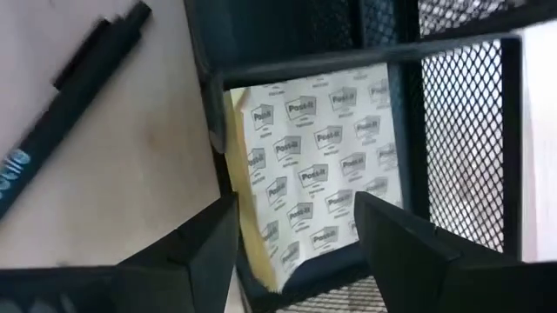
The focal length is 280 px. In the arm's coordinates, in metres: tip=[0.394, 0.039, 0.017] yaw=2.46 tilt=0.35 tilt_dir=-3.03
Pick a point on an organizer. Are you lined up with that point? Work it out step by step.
Organizer: at (452, 130)
Going straight down, the gripper lands at: (287, 191)
Error right in the image ≈ 0.097 m
Error up in the image ≈ 0.027 m
Image right, in the arm's axes = (cos(yaw), sin(yaw)) = (cos(2.46), sin(2.46)) = (-0.777, 0.630)
Image up, in the arm's axes = (-sin(yaw), cos(yaw)) = (-0.630, -0.777)
Move = error right × image right + error up × image up = 0.097 × (-0.777, 0.630) + 0.027 × (-0.630, -0.777) = (-0.092, 0.040) m
Target = tip + move = (0.394, 0.039) + (-0.092, 0.040) = (0.302, 0.079) m
Distance to move = √((-0.092)² + 0.040²) = 0.100 m
Lined up (within 0.02 m)? 0.100 ≥ 0.02, so no
